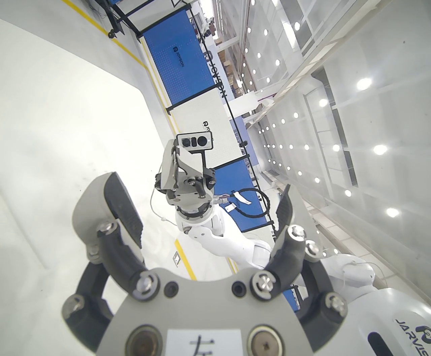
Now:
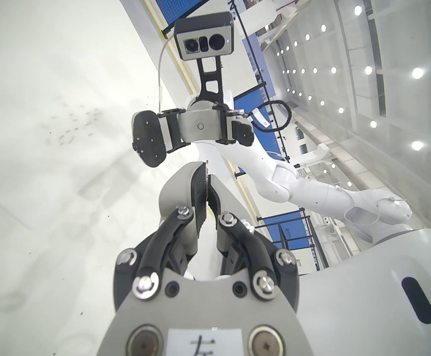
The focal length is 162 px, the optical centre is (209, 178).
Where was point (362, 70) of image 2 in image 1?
[330, 147]
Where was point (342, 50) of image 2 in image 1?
[312, 132]
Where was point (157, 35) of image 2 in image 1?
[162, 112]
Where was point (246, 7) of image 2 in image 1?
[234, 97]
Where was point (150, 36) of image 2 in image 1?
[157, 112]
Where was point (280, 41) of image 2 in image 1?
[261, 123]
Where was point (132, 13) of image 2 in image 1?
[144, 93]
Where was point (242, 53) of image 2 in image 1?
[229, 129]
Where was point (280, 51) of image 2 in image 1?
[262, 130]
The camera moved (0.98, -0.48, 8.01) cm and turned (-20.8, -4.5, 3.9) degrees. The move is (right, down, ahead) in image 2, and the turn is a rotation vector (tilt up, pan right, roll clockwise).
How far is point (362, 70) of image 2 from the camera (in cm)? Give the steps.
Match in image 1: (330, 147)
Lens distortion: too large to triangulate
Depth by eye ≈ 438.7 cm
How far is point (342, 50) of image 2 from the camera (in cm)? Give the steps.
Match in image 1: (312, 132)
Lens distortion: too large to triangulate
Depth by eye ≈ 462.6 cm
